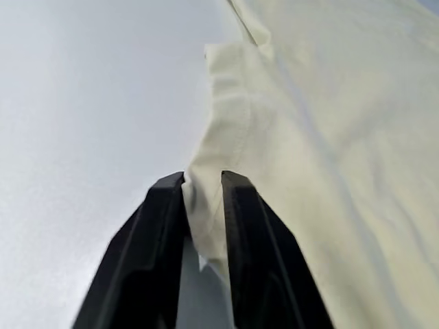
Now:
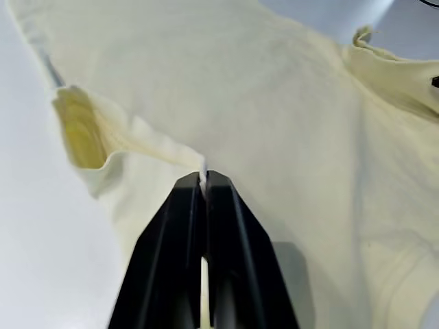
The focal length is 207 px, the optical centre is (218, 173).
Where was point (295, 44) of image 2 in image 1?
out of view
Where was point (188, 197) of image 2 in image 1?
on the gripper
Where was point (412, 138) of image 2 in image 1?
out of view
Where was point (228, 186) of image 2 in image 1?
on the gripper
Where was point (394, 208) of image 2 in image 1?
out of view
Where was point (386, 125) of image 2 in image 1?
out of view
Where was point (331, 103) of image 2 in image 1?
out of view
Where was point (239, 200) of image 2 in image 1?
on the gripper
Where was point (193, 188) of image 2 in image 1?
on the gripper
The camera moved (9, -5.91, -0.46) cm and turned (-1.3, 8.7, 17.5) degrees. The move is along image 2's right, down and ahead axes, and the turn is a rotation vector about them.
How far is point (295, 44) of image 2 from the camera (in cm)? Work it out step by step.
Match in image 1: out of view, so can't triangulate
Depth by eye ≈ 27.6 cm
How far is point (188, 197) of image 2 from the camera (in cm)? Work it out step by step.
Match in image 1: it moves with the camera, so can't triangulate
Depth by eye ≈ 7.3 cm
